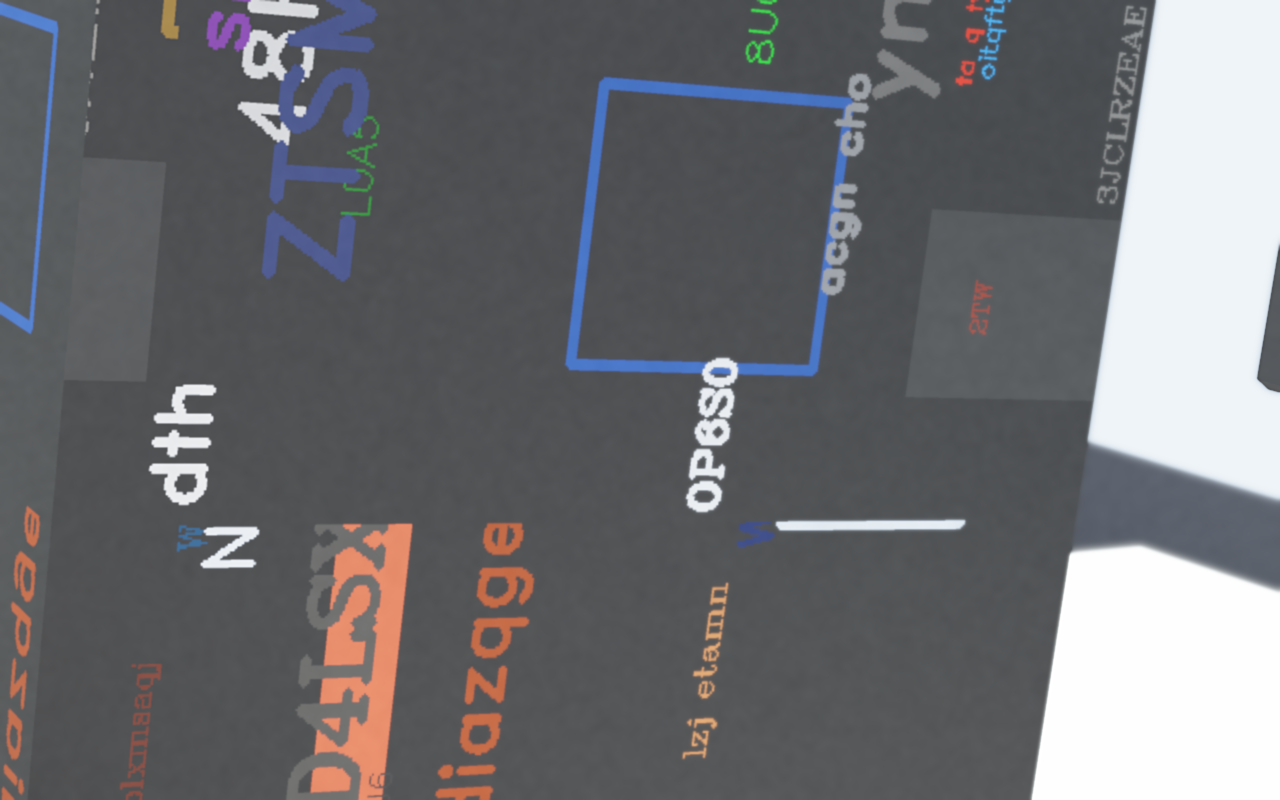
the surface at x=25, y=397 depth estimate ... 14.3 inches
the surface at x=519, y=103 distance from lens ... 14.7 inches
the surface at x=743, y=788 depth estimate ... 16.3 inches
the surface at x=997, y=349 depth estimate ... 16.5 inches
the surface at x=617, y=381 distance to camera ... 15.3 inches
